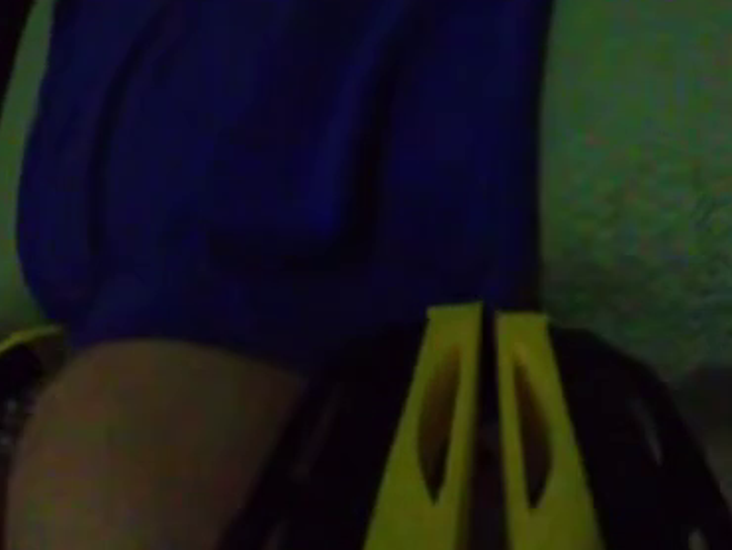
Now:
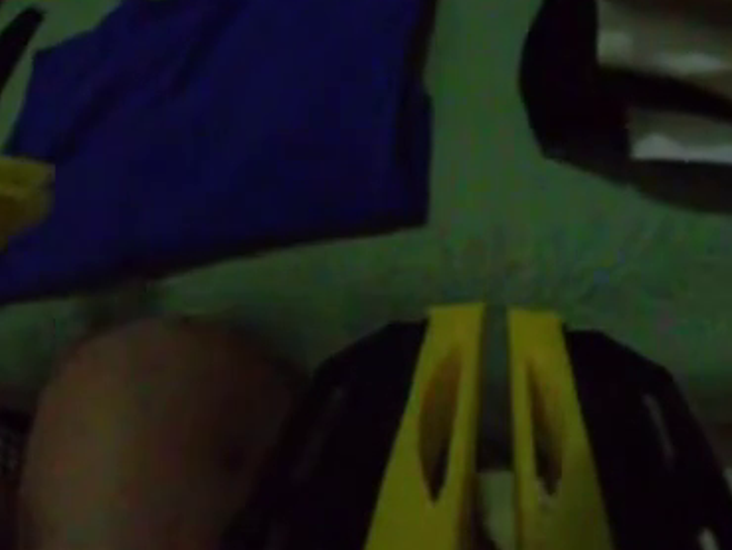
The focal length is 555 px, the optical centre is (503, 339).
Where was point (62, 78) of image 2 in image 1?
out of view
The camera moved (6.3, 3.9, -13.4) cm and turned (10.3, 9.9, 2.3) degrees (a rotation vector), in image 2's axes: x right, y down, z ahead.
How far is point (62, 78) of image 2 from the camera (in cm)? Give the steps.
Same point in image 1: out of view, so can't triangulate
Depth by eye ≈ 45.3 cm
